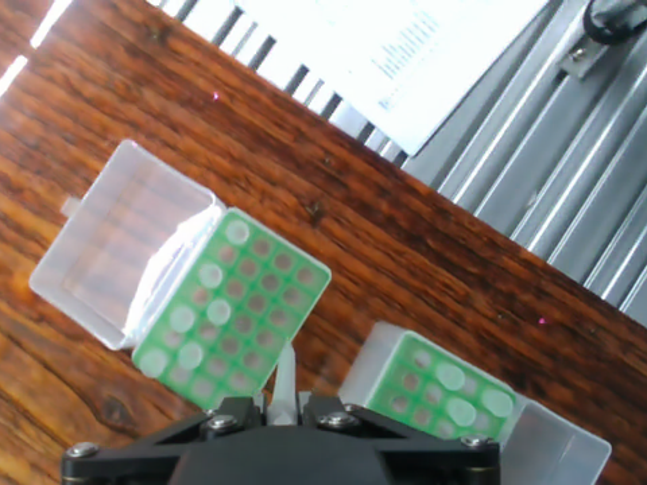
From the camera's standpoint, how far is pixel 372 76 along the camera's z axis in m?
0.56

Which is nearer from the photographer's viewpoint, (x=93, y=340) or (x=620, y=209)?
(x=93, y=340)

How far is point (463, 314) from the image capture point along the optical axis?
0.56m

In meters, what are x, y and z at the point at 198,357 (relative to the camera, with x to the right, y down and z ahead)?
(-0.083, 0.077, 0.404)

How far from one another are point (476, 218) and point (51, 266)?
1.188ft

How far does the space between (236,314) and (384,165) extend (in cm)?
22.2

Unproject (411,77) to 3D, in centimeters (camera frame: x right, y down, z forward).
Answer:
(8.0, -15.1, 56.0)

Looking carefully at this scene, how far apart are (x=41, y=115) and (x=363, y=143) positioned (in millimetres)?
291

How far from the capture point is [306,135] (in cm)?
55.2

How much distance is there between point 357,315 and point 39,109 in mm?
340

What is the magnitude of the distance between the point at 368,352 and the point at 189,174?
222mm

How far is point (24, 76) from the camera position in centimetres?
53.5

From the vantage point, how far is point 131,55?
1.780ft

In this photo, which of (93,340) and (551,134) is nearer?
(93,340)

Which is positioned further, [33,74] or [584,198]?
[584,198]

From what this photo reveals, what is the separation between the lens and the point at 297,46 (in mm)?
554

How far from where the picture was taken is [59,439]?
0.53m

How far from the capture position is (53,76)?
53.7 cm

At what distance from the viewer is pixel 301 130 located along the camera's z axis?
21.73 inches

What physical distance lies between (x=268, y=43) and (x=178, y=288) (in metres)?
0.26

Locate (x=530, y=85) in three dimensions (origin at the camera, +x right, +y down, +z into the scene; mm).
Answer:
(190, -145, 571)
